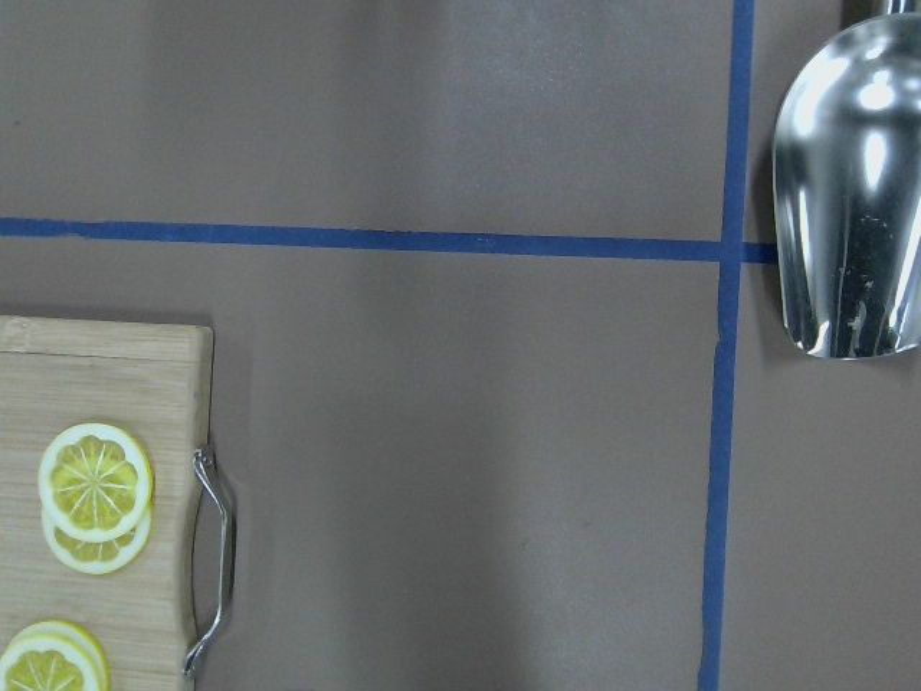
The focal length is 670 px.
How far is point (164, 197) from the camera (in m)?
0.354
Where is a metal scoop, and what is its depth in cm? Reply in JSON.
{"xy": [849, 121], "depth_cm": 29.3}
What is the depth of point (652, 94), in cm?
33.1
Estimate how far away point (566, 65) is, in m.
0.335
